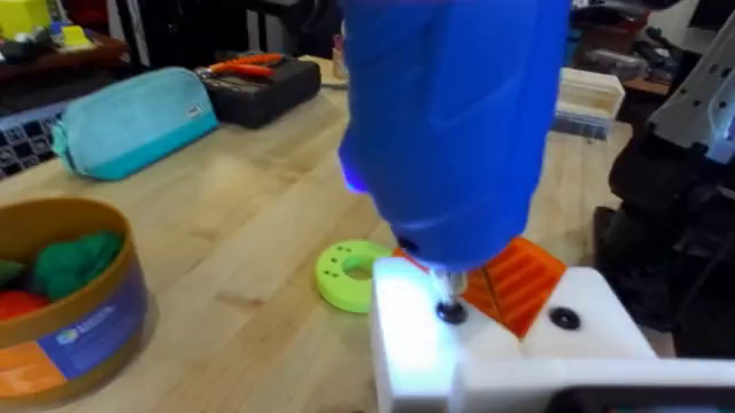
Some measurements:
**What's the range from the camera to the surface at (202, 326)?
(A) 14.0 inches
(B) 30.4 inches**
(A) 14.0 inches

**camera to the surface at (206, 267) distance pls
(A) 7.5 inches
(B) 3.4 inches
(C) 1.6 inches
(D) 16.2 inches**
(D) 16.2 inches

**How much distance separates the camera from the surface at (312, 267)?
(A) 16.6 inches
(B) 28.0 inches**
(A) 16.6 inches

**From the camera, how far is the surface at (719, 336)?
(A) 78.4 inches
(B) 50.7 inches**
(B) 50.7 inches

